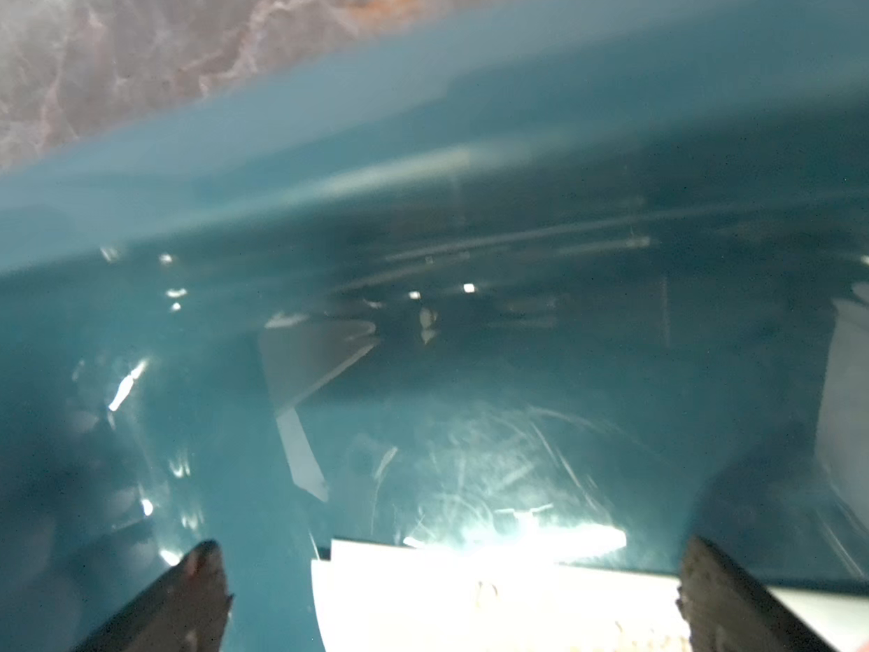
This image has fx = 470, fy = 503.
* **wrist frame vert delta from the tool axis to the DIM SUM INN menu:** Down by 1.7 inches.
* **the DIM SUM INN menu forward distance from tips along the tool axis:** 0.4 inches.
